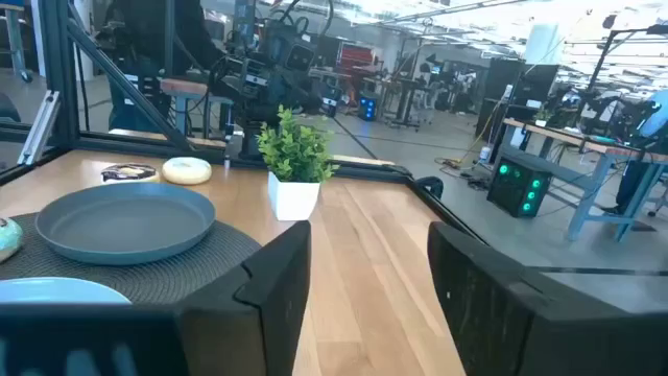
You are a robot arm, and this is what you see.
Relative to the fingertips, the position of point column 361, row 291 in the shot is lower.
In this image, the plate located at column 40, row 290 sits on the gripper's left.
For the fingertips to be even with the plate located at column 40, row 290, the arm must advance 14.8 cm.
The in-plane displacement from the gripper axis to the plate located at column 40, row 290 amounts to 26.8 cm left and 13.1 cm down.
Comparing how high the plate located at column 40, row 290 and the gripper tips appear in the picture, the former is lower.
